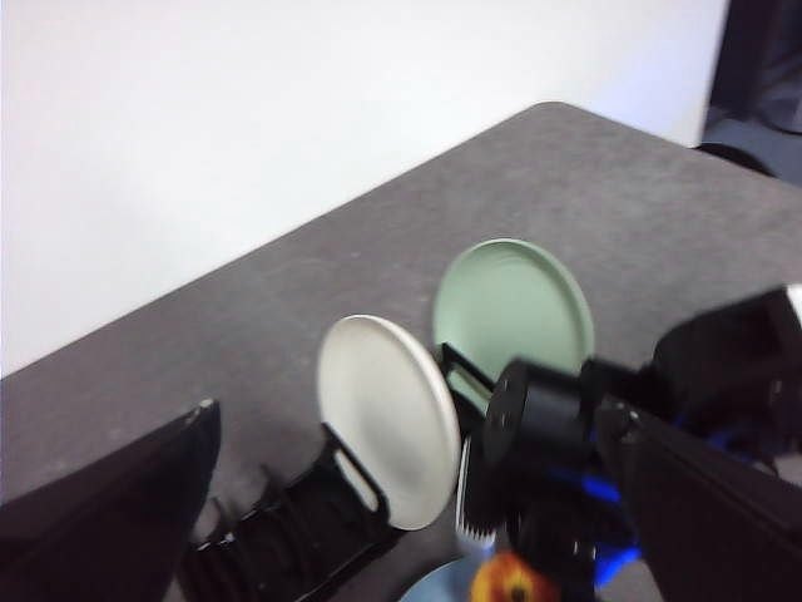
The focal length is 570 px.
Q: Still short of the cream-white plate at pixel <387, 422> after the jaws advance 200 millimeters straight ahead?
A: yes
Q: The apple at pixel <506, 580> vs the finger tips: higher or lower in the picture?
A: In the picture, the apple at pixel <506, 580> appears lower than the finger tips.
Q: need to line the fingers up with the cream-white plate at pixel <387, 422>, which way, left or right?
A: Confirmed: left.
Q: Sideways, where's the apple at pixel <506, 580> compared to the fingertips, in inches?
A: It comes to 2.3 inches to the right.
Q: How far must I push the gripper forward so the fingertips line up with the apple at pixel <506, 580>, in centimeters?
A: Something like 15.1 centimeters.
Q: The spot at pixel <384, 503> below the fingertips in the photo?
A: Yes.
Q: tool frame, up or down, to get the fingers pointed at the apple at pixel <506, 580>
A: The gripper should go down.
